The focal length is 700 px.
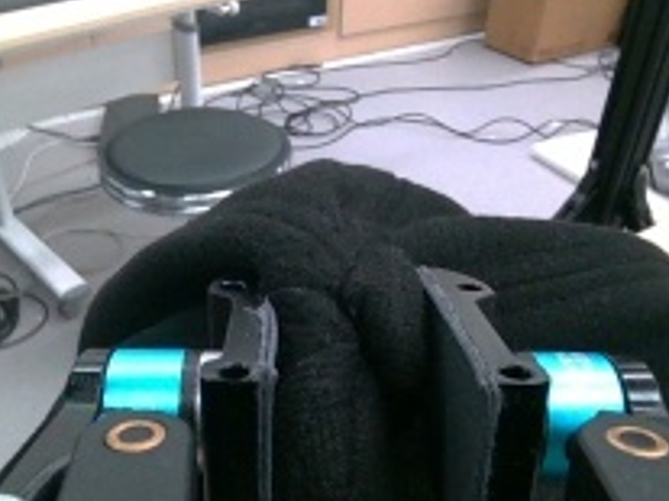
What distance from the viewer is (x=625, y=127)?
4.576ft

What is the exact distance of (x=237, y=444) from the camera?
7.5 cm

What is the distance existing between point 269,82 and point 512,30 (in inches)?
41.08

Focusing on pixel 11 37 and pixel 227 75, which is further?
pixel 227 75

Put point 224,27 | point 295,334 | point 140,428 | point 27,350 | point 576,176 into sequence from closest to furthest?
point 140,428 < point 295,334 < point 27,350 < point 576,176 < point 224,27

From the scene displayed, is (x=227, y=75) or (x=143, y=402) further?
(x=227, y=75)

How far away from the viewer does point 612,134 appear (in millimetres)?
1416

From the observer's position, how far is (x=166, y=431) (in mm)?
68

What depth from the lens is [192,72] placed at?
1.87 metres

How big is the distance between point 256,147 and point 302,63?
1.76 metres

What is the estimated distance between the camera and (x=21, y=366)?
4.502 ft

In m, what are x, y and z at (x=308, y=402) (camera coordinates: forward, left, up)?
(0.088, 0.003, -0.019)

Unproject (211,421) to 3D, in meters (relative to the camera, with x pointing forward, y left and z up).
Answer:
(0.075, 0.013, -0.019)

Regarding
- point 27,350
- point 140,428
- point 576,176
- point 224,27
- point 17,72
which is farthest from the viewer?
point 224,27

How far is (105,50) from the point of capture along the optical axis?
5.708 ft

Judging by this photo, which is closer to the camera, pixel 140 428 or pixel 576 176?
pixel 140 428

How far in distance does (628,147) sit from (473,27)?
76.54 inches

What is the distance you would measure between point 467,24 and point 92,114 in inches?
66.23

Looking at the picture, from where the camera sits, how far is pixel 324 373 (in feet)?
0.30

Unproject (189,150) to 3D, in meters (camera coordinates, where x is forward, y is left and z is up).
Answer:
(1.138, 0.238, 0.162)

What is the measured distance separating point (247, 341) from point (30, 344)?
4.910 ft

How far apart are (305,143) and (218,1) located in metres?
0.89

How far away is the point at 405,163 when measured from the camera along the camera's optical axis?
7.174 ft
